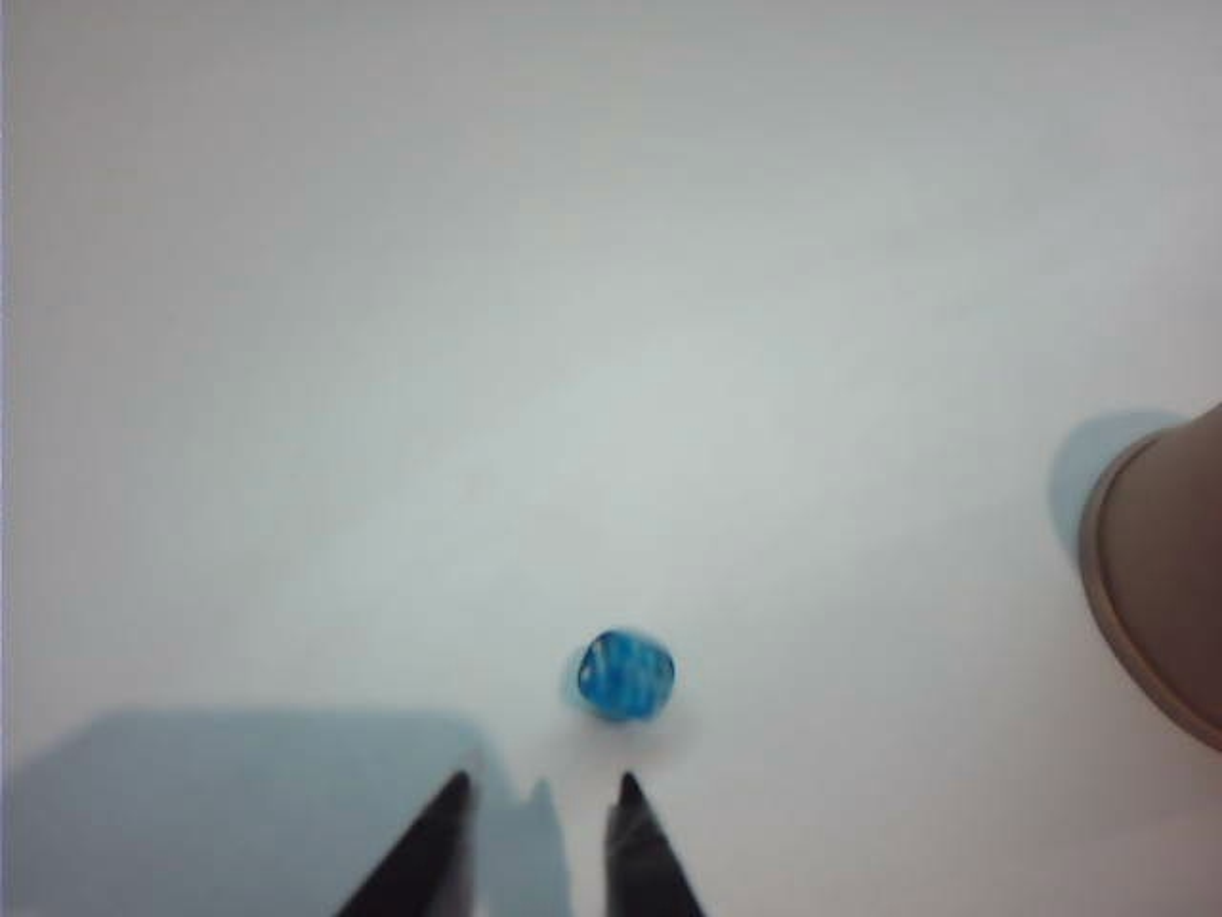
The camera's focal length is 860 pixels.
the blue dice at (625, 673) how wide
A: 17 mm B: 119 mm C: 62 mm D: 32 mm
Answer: A
